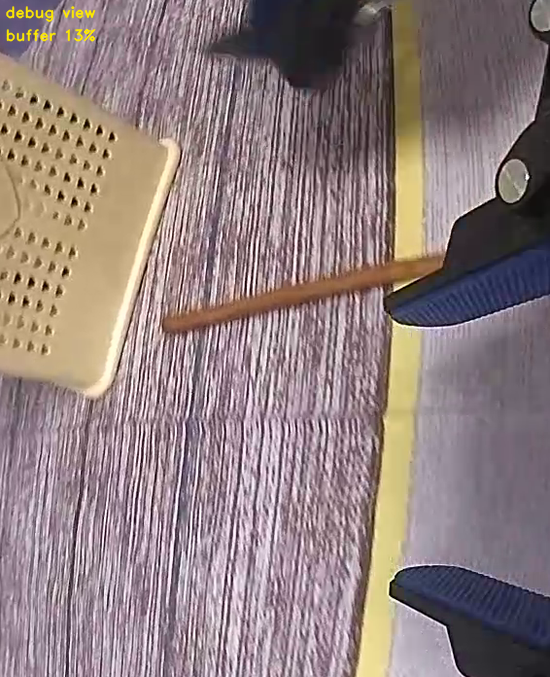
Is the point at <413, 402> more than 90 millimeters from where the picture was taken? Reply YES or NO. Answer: YES
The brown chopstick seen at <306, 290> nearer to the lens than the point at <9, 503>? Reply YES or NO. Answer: YES
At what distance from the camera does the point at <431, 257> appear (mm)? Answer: 178 millimeters or so.
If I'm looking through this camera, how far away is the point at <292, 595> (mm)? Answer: It's about 180 millimeters away.
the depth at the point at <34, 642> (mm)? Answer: It's 272 millimeters away.
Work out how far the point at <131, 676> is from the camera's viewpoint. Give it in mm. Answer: Close to 217 millimeters.
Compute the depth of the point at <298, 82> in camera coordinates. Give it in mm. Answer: 162 millimeters from the camera.
